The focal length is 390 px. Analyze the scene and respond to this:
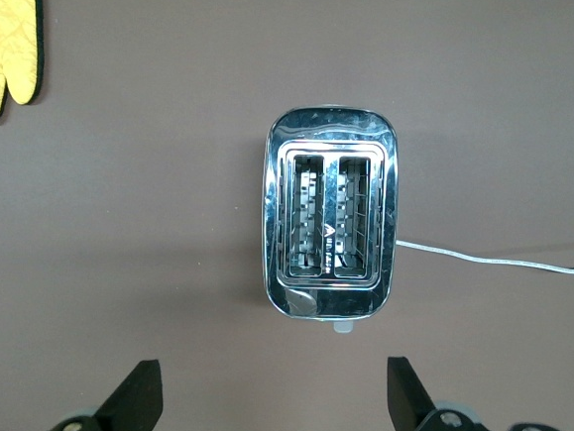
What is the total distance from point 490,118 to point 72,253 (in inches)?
27.87

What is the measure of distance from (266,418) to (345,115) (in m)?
0.518

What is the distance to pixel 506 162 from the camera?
59.8 cm

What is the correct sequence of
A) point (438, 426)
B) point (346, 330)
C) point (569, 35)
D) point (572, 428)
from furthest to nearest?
point (572, 428) → point (569, 35) → point (346, 330) → point (438, 426)

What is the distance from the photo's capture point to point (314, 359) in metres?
0.634

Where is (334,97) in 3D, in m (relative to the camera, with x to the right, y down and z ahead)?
(0.075, -0.185, 0.604)

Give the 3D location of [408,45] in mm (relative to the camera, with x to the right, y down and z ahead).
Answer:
(190, -265, 594)

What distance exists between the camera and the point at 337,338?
2.068 ft

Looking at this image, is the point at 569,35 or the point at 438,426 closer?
the point at 438,426

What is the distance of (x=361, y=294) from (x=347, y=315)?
3.0 centimetres

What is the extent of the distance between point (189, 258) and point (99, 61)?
341mm

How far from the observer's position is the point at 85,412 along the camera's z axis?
25.86 inches

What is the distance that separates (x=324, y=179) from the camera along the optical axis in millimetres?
433

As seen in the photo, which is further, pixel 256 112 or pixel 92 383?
pixel 92 383

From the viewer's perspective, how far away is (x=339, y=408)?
639 mm

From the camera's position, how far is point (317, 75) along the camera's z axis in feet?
1.978

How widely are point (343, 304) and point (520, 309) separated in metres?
0.367

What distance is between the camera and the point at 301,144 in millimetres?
428

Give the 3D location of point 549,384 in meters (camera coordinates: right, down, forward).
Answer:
(0.443, 0.286, 0.619)

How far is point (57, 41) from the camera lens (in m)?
0.617

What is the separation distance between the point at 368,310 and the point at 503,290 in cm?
31.1

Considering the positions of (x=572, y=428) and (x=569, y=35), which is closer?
(x=569, y=35)

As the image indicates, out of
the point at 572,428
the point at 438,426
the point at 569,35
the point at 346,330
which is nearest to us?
the point at 438,426
